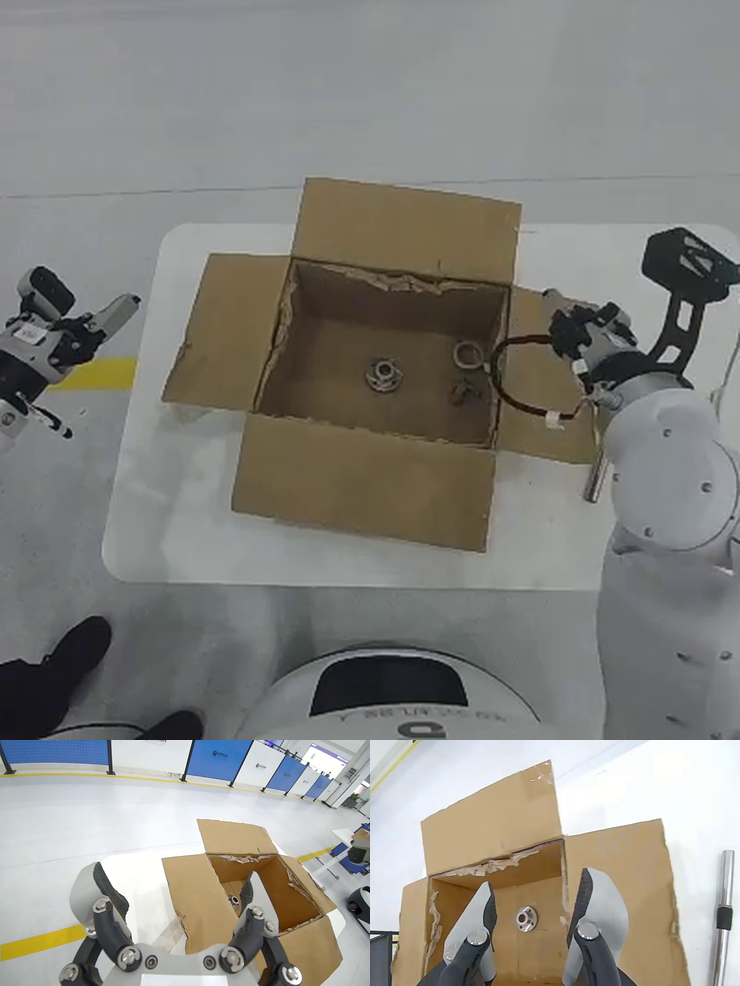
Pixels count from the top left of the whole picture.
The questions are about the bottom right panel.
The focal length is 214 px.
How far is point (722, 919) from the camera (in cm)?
29.7
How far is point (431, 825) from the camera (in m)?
0.43
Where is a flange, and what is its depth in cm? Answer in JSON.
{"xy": [525, 917], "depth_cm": 47.6}
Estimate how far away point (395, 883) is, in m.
2.10
